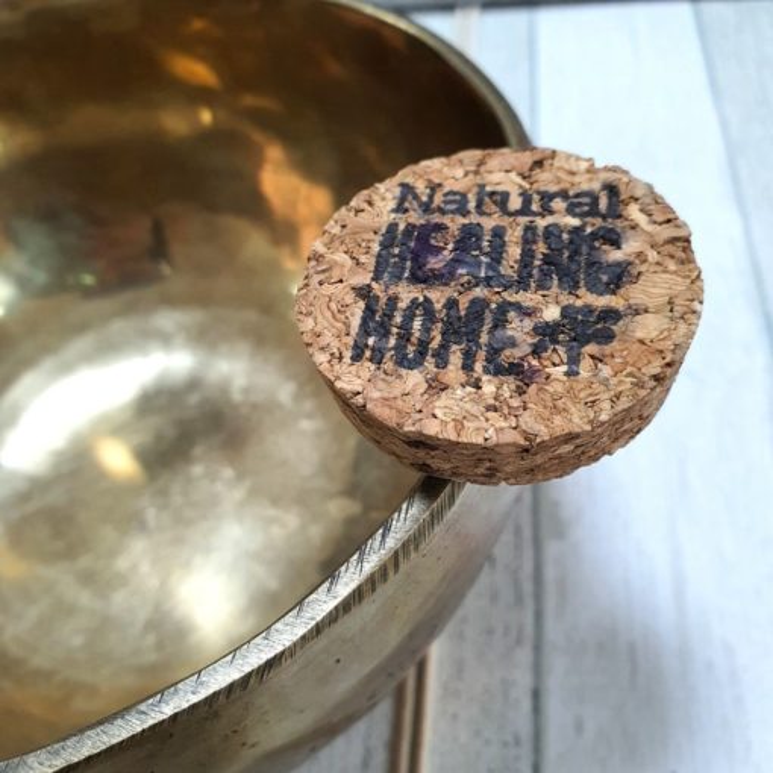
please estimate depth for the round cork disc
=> 17 centimetres.
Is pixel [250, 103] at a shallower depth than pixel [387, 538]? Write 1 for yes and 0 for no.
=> 0
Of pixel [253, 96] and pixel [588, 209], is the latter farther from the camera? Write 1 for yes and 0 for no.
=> 0
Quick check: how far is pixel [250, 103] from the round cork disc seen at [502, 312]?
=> 9 centimetres.
